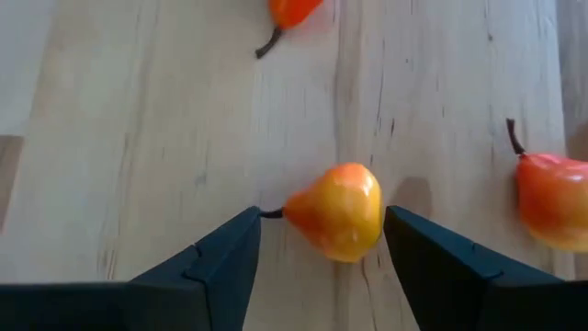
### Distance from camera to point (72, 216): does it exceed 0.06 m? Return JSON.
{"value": true}

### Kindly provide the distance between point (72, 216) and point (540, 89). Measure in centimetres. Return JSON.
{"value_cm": 19.9}

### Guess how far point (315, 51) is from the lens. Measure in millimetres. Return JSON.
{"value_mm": 128}

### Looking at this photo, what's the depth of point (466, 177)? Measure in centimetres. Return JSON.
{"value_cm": 12.0}

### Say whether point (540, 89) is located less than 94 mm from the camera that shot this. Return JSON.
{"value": false}

